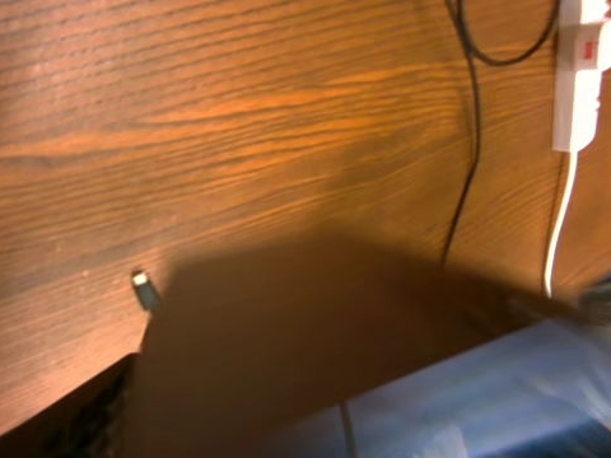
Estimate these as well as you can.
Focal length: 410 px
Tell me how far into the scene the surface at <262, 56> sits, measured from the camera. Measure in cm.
Roughly 28.1 cm.
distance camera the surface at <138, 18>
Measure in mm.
Roughly 232 mm.
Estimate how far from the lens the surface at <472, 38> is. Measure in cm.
Roughly 39.6 cm.
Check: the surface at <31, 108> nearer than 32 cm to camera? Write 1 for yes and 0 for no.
1
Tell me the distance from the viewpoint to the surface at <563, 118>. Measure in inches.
Roughly 20.0 in.
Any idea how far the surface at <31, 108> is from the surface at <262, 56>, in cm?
Roughly 14.5 cm.
